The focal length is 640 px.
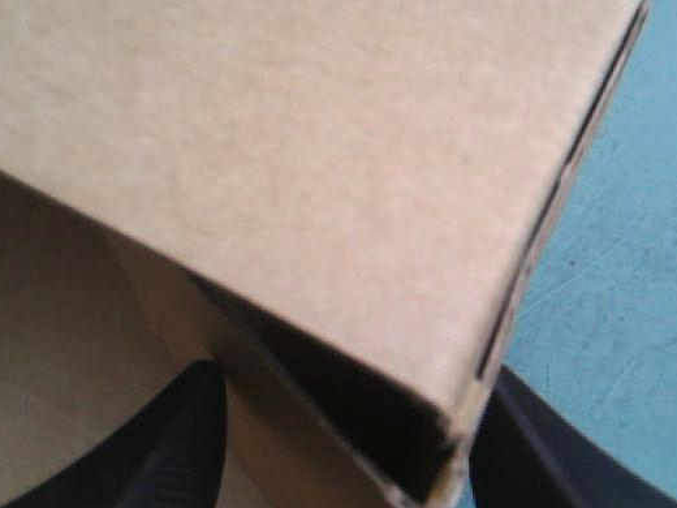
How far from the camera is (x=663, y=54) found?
1.124 feet

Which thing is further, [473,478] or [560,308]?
[560,308]

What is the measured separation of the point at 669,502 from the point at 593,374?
0.202 m

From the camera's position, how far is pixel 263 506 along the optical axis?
0.810 ft

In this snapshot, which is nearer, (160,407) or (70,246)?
(160,407)

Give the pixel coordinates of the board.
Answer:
(264, 127)

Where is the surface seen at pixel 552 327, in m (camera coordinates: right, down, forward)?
(0.092, 0.032, 0.278)

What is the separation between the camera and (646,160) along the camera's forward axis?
314 millimetres

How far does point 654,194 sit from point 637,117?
45 millimetres

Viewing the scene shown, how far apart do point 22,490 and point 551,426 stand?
0.230m

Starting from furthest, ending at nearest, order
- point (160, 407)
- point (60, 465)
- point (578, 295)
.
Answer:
point (578, 295)
point (60, 465)
point (160, 407)

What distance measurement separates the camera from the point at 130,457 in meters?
0.085

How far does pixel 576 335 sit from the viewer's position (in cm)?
27.6

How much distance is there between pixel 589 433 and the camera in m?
0.257

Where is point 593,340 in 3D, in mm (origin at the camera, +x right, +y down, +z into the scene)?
(108, 37, 274)

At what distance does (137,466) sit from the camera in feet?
0.272

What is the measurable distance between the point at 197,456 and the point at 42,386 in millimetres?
199

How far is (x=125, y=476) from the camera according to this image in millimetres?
81
